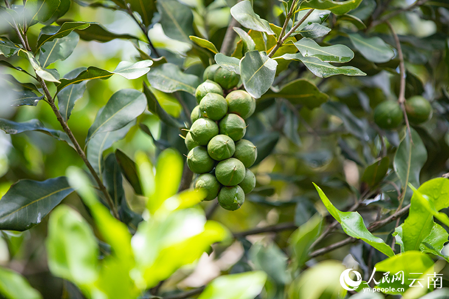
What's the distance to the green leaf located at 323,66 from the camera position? 45 cm
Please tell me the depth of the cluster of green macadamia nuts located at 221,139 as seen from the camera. 44 cm
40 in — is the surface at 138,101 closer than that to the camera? Yes
